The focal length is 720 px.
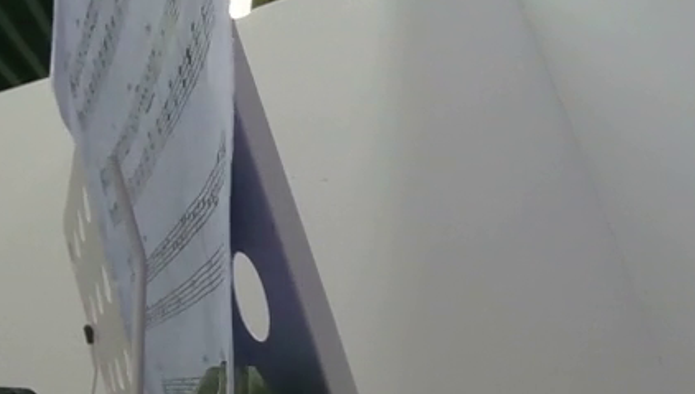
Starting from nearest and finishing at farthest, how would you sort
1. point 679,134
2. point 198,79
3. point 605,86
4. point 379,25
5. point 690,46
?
point 198,79, point 690,46, point 679,134, point 605,86, point 379,25

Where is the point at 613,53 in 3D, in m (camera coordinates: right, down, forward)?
(0.244, -0.134, 0.709)

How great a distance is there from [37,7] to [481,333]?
2605 mm

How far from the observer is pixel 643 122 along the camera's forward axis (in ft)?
2.303

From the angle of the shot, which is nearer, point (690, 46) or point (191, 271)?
point (191, 271)

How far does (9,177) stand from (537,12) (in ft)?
1.983

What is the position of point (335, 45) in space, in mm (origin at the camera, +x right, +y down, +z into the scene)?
(-16, -167, 798)

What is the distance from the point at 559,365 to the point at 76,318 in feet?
1.716

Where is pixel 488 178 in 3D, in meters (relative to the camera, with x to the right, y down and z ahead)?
(0.149, -0.019, 0.808)

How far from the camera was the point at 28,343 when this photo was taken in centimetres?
73.5

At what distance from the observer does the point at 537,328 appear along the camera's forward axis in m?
0.799

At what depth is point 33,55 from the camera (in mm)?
3101

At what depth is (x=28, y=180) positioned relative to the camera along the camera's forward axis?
0.753 metres

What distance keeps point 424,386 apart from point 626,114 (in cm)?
33.9

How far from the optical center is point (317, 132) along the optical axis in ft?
2.577

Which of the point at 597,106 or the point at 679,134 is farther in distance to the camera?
the point at 597,106

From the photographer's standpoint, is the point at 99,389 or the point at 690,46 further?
the point at 99,389

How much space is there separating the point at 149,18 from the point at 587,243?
739 mm

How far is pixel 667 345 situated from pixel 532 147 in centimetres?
24.6

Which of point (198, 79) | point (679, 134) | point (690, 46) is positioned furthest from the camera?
point (679, 134)

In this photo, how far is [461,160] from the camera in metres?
0.805

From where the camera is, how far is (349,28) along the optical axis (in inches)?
31.60

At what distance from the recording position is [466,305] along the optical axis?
2.593 feet
